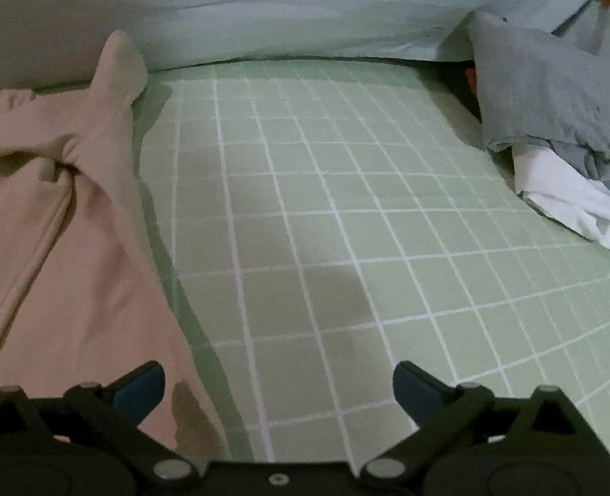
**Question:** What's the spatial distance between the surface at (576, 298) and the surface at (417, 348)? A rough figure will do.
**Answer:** 19 centimeters

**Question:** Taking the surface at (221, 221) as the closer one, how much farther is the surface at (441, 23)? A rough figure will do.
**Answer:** 18 centimeters

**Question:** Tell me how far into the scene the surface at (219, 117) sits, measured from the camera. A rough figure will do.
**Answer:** 32 centimeters

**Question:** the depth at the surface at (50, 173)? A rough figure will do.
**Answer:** 23 centimeters

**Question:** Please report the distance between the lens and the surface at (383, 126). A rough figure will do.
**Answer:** 37 centimeters

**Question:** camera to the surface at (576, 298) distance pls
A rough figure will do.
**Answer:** 25 centimeters

